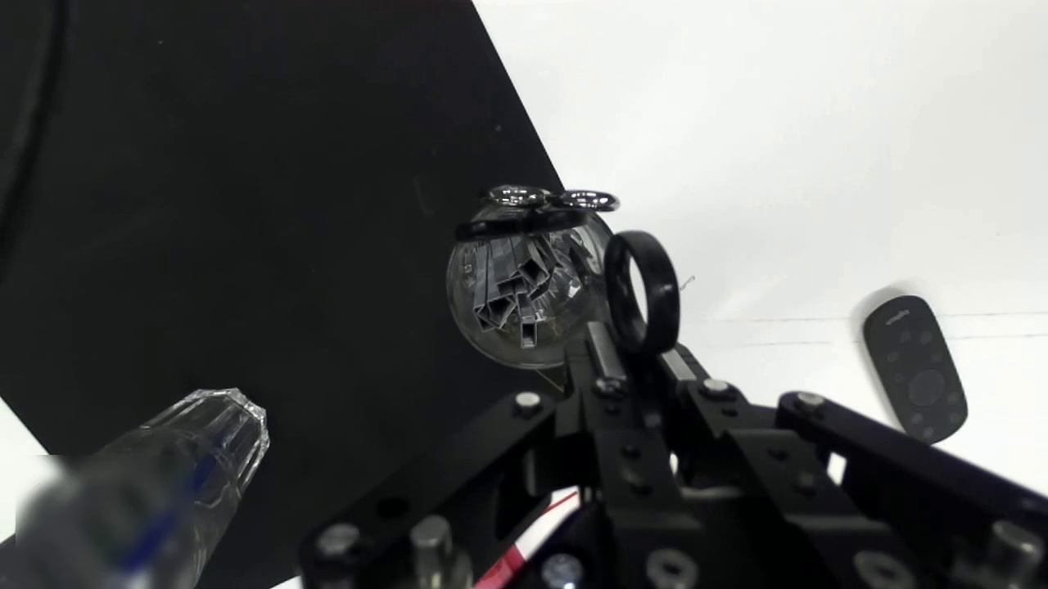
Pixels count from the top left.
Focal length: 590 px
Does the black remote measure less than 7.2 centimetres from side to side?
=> yes
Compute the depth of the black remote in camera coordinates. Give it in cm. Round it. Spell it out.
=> forty-three centimetres
